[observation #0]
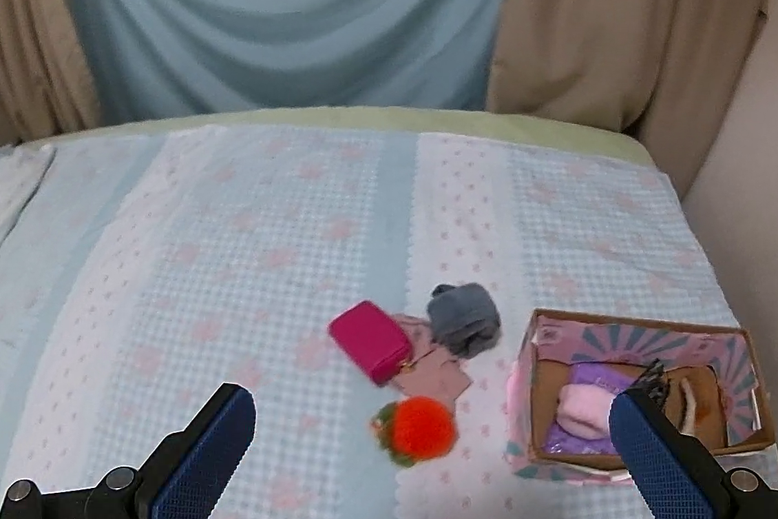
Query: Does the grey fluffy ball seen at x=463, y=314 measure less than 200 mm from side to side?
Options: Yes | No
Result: Yes
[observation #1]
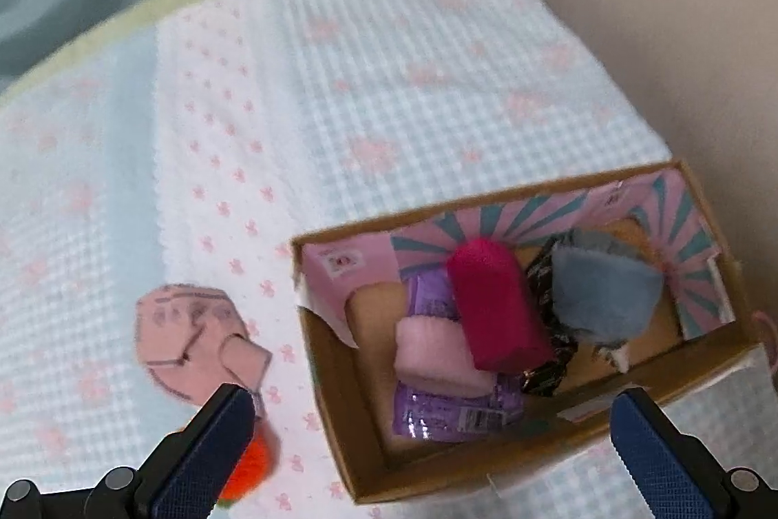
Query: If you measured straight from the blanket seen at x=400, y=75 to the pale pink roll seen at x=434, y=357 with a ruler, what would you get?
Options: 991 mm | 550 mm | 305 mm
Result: 305 mm
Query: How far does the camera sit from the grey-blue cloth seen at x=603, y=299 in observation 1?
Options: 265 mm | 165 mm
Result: 265 mm
